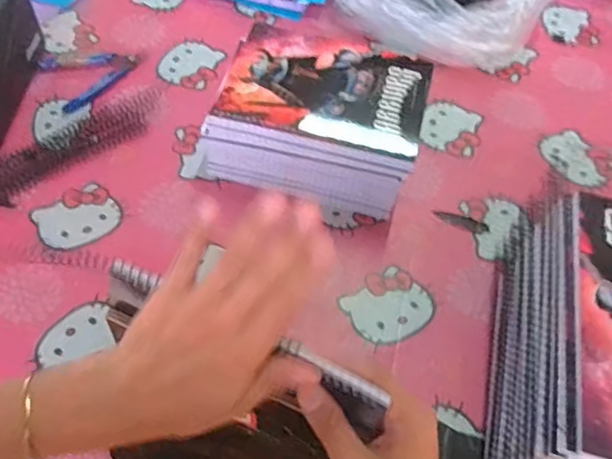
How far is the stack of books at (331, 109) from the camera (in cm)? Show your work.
Opposite edges: (221, 88), (418, 154)
Real size ~ 21.5 cm
Apparent size = sqrt((418 - 221)**2 + (154 - 88)**2) = 208 px
Focal length ~ 570 px
Depth = focal length * real size / apparent size = 570 * 21.5 / 208 = 58.9 cm
